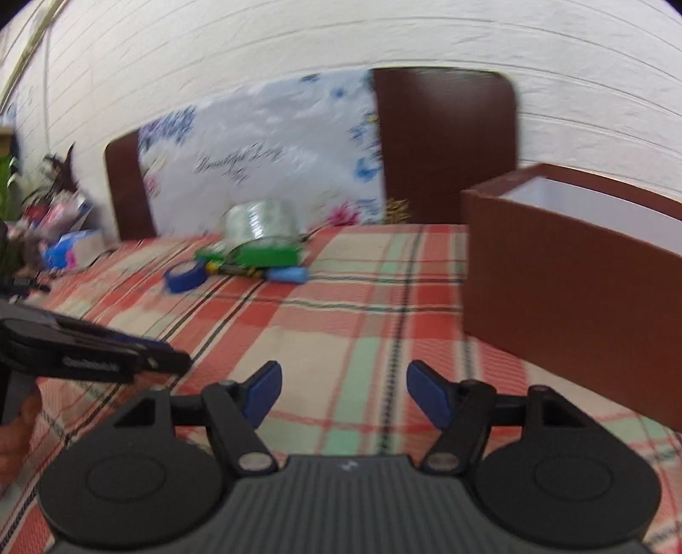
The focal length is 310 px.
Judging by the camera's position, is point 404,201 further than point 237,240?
Yes

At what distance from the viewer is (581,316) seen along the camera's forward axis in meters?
0.137

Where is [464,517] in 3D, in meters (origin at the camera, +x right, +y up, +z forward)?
(0.019, -0.037, 0.039)

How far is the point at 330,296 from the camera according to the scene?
284 millimetres

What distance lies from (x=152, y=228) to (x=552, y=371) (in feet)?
2.323

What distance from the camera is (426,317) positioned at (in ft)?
0.798

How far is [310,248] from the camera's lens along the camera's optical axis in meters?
0.385

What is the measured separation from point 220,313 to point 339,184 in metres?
0.271

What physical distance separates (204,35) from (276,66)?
181 mm

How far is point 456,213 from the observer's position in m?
0.430

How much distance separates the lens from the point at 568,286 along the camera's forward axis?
0.138 meters

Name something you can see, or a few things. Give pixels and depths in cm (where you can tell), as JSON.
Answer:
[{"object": "open brown box", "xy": [566, 289], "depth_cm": 14.0}, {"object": "clear tape roll", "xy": [259, 223]}, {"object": "green box", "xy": [267, 255], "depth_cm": 30.4}, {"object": "blue tape roll", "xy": [185, 274], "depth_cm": 32.7}, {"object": "brown headboard", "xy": [443, 145], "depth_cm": 39.2}, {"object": "flowered pillow", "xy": [256, 157], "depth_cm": 46.0}]

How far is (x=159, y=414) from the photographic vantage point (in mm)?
67

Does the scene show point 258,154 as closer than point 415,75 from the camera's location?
No

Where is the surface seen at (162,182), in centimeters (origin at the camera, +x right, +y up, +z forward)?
(-36.0, 21.0, 51.9)

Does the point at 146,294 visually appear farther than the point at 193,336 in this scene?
Yes

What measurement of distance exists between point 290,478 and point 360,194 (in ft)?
1.442

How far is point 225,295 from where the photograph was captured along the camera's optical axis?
1.004ft
